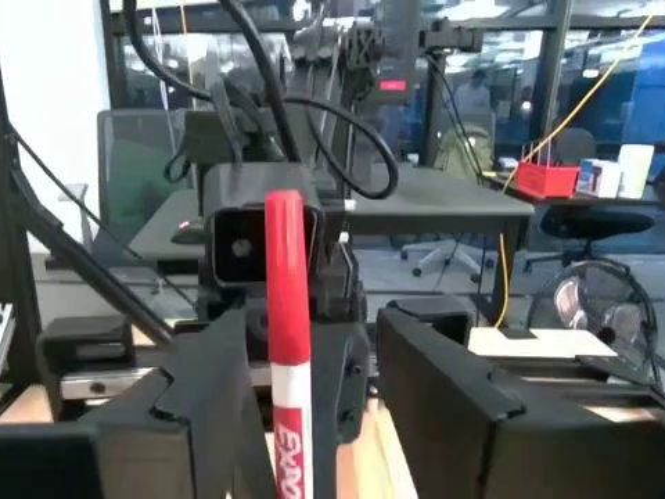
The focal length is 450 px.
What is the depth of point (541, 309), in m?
1.973
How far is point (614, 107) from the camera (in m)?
3.445
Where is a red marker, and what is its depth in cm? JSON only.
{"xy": [294, 311], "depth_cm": 12.1}
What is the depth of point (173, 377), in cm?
7.0
